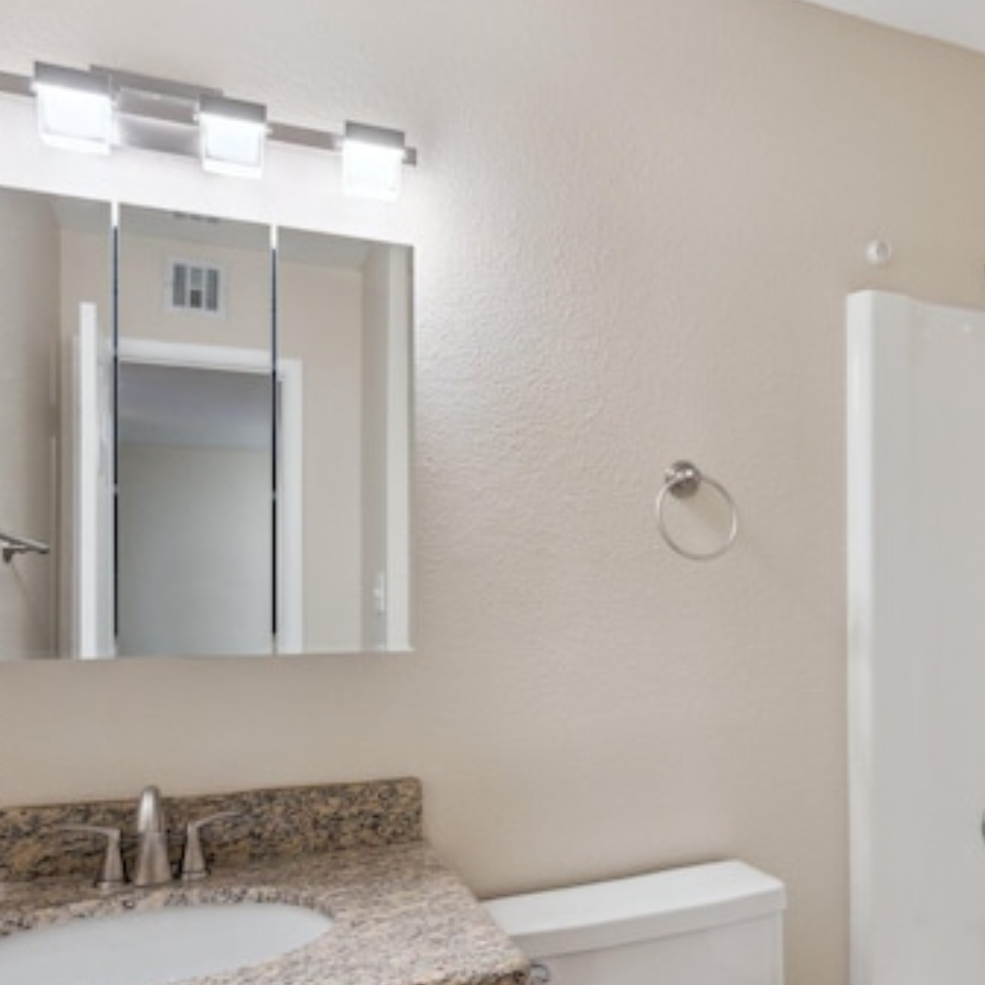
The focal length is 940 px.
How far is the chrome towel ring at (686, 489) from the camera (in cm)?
176.0
